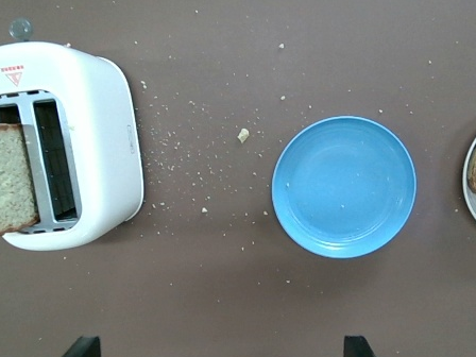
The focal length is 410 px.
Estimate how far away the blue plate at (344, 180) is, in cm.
55.9
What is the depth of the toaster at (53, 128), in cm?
42.4
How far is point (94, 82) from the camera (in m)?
0.45
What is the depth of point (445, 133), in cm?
56.9
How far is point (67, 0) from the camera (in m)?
0.55
